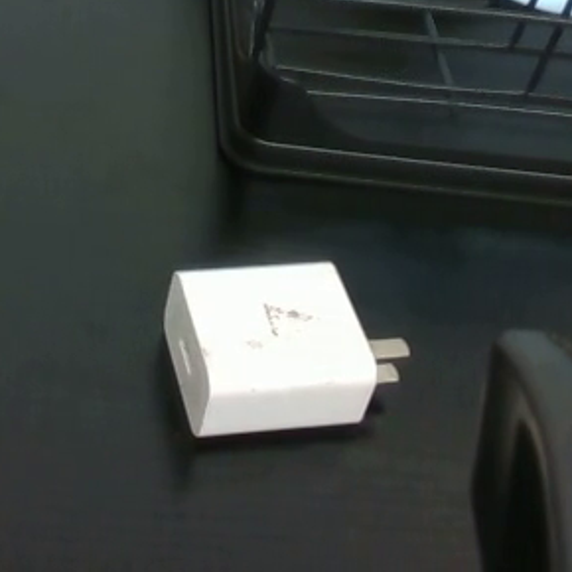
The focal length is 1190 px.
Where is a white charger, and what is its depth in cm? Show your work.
Position in the image: (271, 352)
Edge pixels: (280, 264), (292, 427)
Span in pixels = √((292 - 280)² + (427 - 264)²) = 163 px
Physical span ≈ 5.1 cm
Depth = focal length · physical span / span in pixels = 1190 · 5.1 / 163 = 37.2 cm
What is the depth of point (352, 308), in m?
0.373
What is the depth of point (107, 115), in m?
0.482
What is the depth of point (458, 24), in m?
0.538
